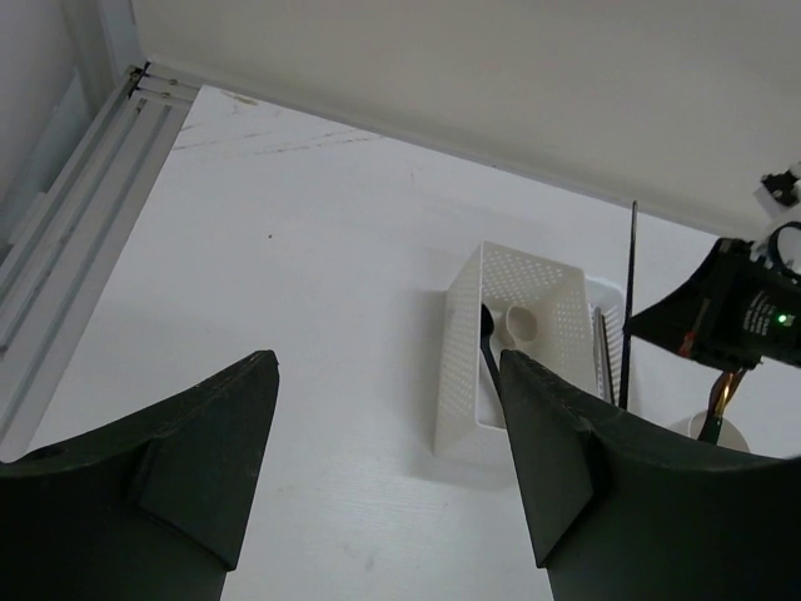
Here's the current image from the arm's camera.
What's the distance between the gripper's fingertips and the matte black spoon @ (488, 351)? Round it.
About 0.39 metres from the matte black spoon @ (488, 351).

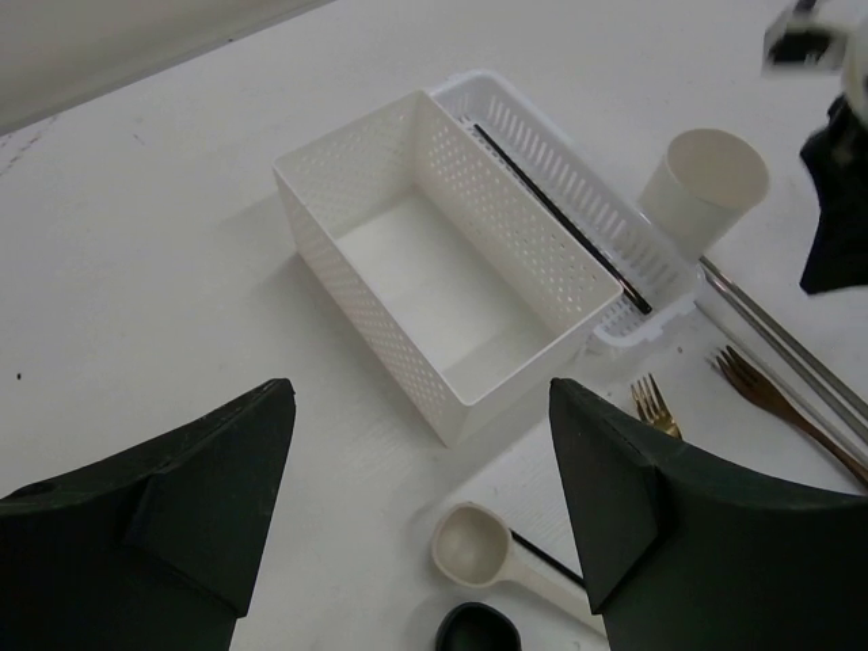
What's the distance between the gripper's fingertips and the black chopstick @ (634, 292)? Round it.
About 0.31 metres from the black chopstick @ (634, 292).

